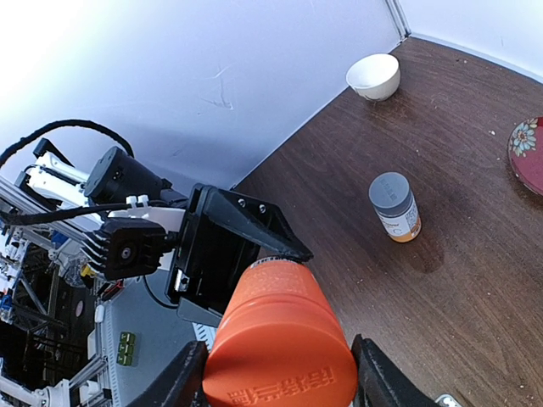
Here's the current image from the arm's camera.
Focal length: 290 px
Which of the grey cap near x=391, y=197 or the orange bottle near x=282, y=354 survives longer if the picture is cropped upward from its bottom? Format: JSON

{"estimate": "the grey cap"}

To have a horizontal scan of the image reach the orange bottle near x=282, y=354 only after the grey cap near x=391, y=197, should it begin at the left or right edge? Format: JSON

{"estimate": "right"}

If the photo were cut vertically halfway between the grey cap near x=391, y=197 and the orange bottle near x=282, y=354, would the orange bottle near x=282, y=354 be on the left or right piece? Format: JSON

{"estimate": "left"}

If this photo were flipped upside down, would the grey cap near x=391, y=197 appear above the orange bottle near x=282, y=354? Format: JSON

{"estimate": "no"}

